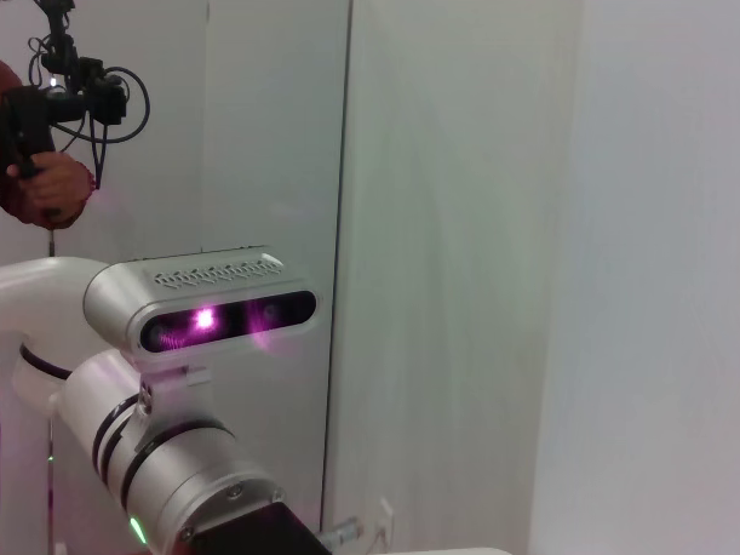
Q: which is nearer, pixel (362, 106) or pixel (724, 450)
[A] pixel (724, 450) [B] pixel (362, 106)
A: A
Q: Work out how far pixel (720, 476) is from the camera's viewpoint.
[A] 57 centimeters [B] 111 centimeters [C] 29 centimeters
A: A
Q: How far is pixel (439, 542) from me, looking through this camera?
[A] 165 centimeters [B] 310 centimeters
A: A
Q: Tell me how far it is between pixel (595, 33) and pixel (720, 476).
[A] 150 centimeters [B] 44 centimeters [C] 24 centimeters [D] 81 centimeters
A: B
